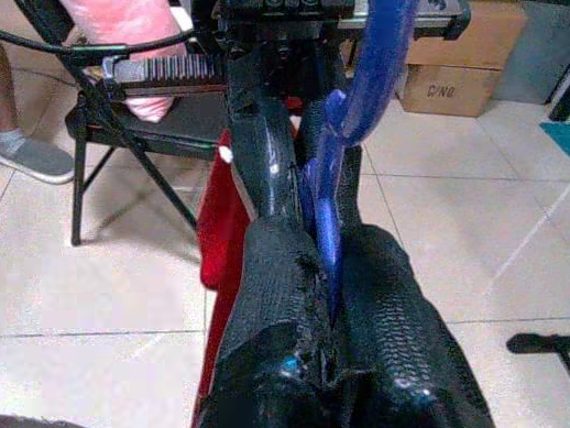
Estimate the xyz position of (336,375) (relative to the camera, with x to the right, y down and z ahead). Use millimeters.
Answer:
(7, 22, 61)

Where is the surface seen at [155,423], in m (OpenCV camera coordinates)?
(-0.237, 0.383, 0.819)

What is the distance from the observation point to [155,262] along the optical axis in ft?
3.452

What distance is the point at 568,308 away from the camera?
3.287ft

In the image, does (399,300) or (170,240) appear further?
(170,240)

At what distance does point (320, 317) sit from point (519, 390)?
1.013m

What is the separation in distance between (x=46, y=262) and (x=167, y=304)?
0.308 metres

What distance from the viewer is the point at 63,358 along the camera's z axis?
883mm

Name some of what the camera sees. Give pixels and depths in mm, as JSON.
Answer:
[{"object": "folding chair", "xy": [122, 128], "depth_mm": 801}]

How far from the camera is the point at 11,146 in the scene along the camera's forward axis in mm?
1217

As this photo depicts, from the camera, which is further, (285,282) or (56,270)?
(56,270)

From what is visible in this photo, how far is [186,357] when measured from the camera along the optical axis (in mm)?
916

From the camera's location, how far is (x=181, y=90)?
16.0cm

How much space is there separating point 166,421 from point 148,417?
0.035 meters

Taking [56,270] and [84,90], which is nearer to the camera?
[84,90]

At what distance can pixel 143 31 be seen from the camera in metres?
0.750

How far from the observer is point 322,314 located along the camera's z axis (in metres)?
0.064

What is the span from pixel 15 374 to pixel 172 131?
1.823ft
